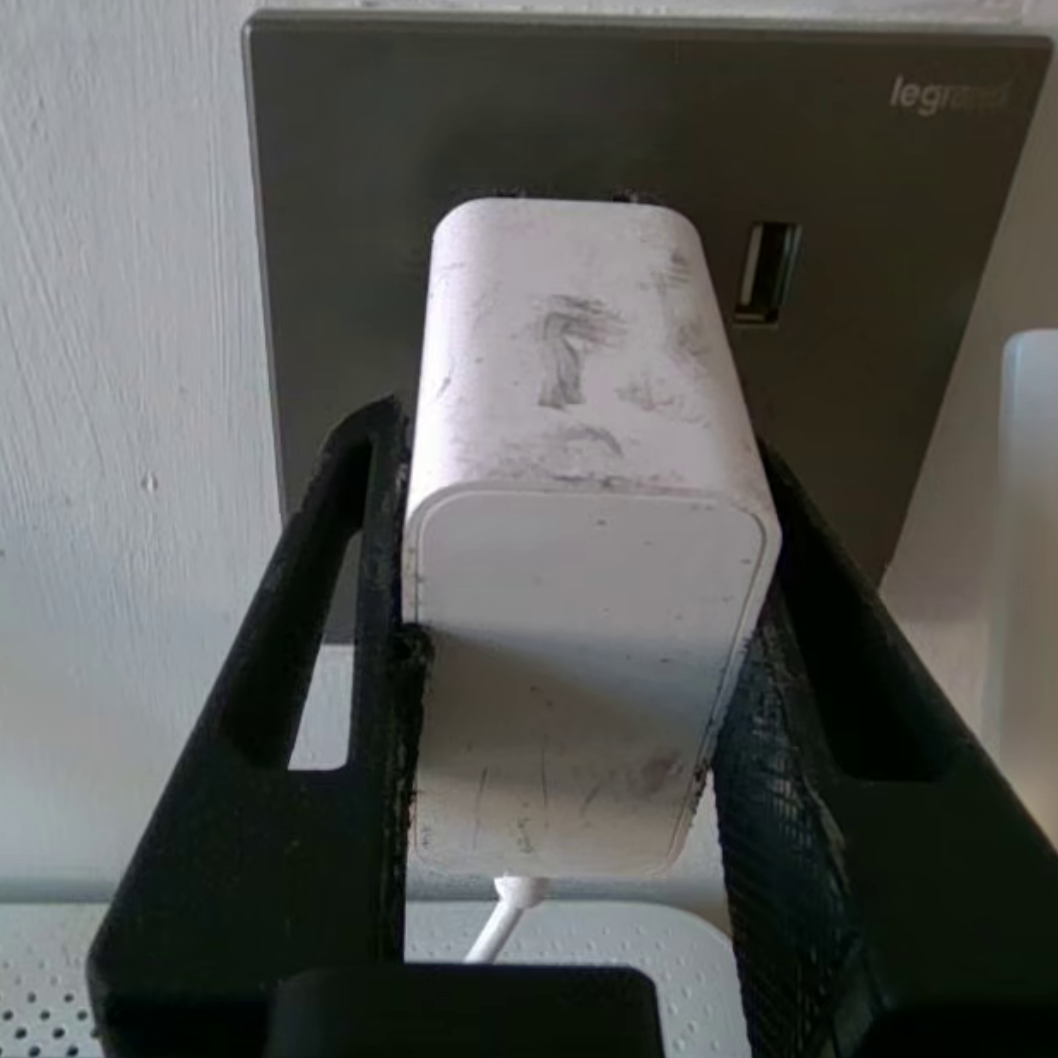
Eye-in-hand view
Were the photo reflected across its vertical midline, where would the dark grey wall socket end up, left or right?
left
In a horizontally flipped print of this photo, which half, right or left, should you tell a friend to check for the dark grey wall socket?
left
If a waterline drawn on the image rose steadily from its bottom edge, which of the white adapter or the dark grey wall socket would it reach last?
the dark grey wall socket
